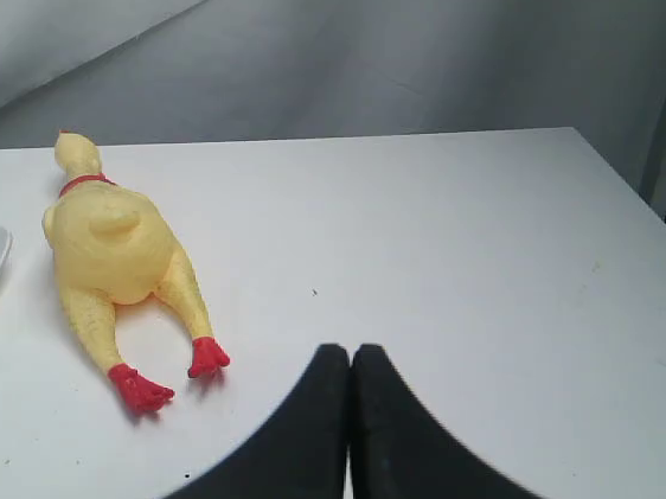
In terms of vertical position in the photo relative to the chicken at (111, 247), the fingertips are further down.
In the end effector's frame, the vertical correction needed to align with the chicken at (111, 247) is 56 mm down.
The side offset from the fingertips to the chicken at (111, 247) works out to 148 mm to the left.
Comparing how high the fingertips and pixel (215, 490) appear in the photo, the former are higher.
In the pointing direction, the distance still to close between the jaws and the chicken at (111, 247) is 261 mm.
